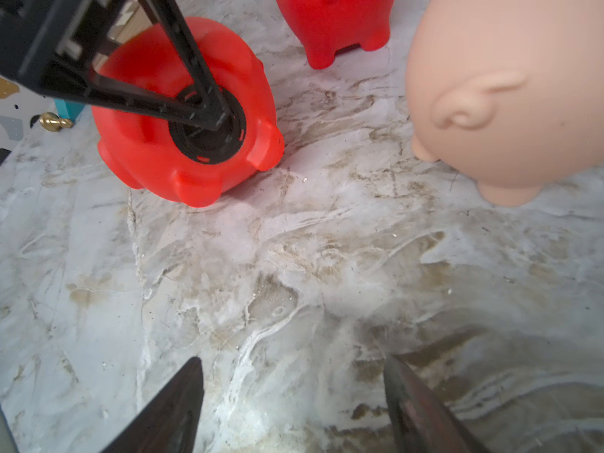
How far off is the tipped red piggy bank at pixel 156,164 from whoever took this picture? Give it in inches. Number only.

6

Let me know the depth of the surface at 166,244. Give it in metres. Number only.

0.21

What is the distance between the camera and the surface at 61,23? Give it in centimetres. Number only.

8

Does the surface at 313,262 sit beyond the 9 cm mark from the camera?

yes

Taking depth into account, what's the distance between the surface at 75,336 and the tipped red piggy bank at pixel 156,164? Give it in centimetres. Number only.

17

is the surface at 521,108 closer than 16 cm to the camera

yes

